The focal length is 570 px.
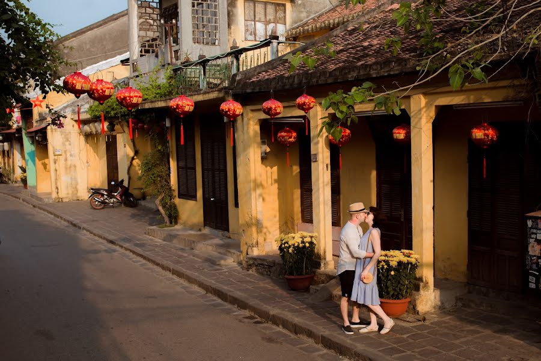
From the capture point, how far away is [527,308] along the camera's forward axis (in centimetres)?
806

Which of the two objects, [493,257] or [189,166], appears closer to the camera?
[493,257]

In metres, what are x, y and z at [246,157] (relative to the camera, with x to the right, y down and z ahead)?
(-0.49, -0.46, 11.64)

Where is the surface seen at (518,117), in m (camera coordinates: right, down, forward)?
(3.67, -0.93, 8.38)

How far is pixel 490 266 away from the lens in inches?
348

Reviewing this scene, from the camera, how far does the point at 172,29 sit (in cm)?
1712

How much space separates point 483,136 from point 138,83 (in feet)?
36.1

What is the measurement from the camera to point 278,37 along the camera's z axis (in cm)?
1288

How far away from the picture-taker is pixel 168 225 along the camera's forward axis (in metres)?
16.6

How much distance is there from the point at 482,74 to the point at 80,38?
2767 cm

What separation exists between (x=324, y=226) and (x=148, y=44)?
34.4 feet

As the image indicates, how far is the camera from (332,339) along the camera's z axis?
24.1 ft

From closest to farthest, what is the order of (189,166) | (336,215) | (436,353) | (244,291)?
(436,353)
(244,291)
(336,215)
(189,166)

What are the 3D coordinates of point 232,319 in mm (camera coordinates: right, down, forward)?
(-593, 2187, 8938)

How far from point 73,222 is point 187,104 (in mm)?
10134

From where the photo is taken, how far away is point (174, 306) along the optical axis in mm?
9625

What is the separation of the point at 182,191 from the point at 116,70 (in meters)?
11.9

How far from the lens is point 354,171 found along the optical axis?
11.3 metres

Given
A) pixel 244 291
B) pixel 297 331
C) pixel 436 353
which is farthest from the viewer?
pixel 244 291

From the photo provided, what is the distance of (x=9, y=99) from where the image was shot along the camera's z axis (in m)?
9.81

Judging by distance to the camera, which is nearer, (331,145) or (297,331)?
(297,331)

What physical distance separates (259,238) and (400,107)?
5054 millimetres

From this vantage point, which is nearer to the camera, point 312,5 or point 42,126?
point 312,5
